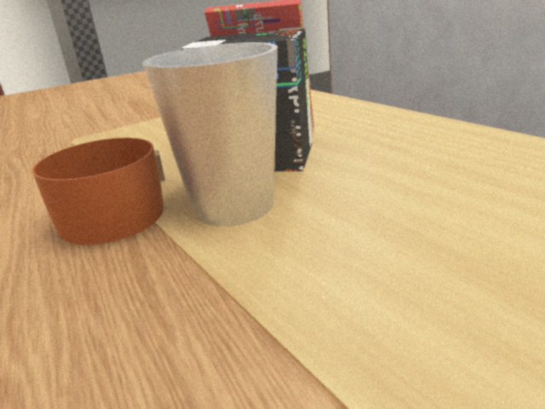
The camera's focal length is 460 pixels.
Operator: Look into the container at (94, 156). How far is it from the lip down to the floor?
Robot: 1.5 inches
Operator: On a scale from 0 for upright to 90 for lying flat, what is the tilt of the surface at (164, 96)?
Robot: 7 deg
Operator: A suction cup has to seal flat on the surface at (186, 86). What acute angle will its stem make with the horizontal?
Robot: 7 deg
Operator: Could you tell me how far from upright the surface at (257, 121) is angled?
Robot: 7 deg
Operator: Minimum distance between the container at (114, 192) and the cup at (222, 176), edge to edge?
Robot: 0.5 inches
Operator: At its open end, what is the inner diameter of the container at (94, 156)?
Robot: 2.8 inches
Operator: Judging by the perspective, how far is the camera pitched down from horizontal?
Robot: 26 deg
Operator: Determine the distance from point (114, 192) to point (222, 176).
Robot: 2.5 inches
